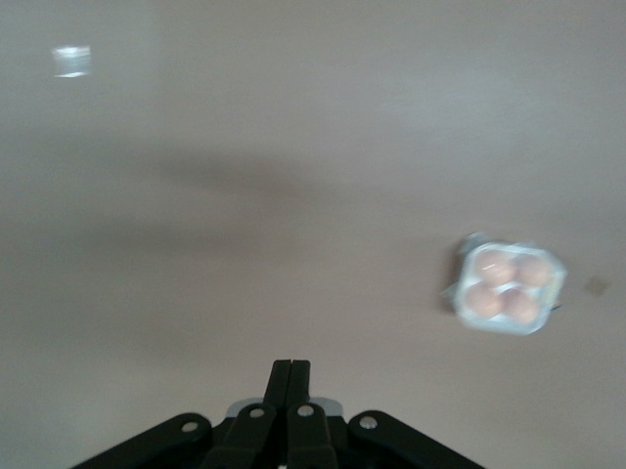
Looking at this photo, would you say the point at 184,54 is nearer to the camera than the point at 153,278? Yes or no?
yes
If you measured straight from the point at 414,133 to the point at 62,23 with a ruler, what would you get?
401 millimetres
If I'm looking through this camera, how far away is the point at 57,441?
564 millimetres
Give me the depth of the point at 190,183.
453 millimetres
